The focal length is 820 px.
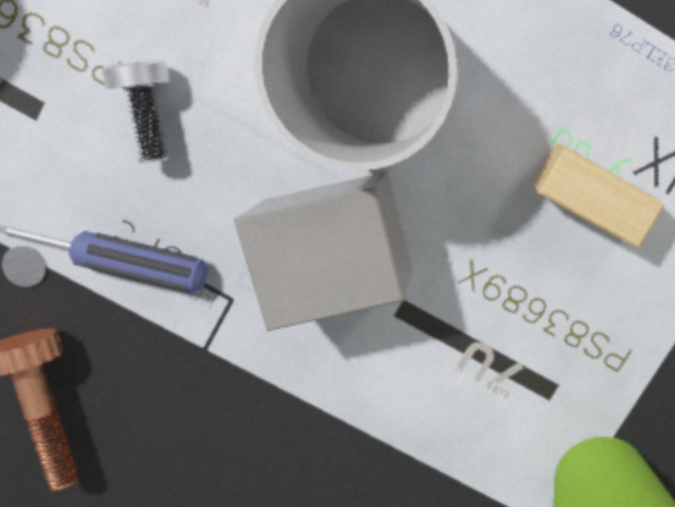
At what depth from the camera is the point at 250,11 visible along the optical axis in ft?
1.436

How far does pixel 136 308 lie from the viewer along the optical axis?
1.585ft

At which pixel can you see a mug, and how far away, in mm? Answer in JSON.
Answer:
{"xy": [350, 60], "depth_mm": 431}

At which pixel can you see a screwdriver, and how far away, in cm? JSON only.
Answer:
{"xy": [125, 259], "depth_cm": 45.5}

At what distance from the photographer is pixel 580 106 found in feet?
1.380

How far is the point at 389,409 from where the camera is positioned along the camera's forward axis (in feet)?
1.556

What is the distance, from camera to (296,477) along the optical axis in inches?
19.39

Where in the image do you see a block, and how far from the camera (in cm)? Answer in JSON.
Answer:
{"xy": [598, 194], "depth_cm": 39.5}

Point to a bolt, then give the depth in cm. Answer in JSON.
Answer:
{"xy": [141, 101], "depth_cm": 43.5}

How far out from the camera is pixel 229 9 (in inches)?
17.30
